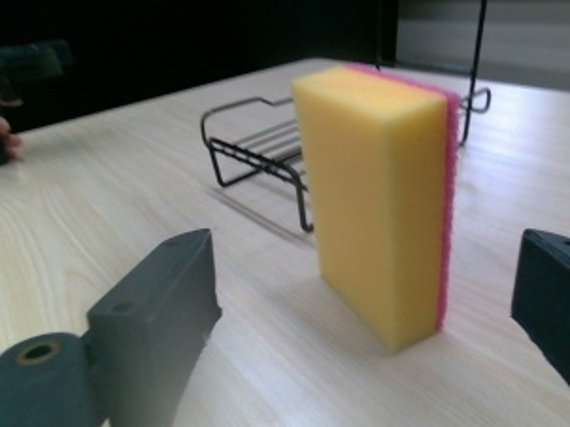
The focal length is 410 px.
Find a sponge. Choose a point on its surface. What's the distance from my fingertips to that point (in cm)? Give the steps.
Where the fingertips would meet: pixel (360, 250), depth ≈ 11.2 cm
Sponge: pixel (376, 119), depth ≈ 12.8 cm
Forward = object depth − fingertip depth = 12.8 − 11.2 = 1.6 cm
Right of the fingertips ≈ 0.6 cm
Down from the fingertips ≈ -4.0 cm
Straight-line distance = √(forward² + right² + down²) = √(1.6² + 0.6² + (-4.0)²) = 4.3 cm
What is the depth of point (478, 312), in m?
0.20
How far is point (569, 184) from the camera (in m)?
0.30
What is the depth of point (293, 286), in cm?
22.7
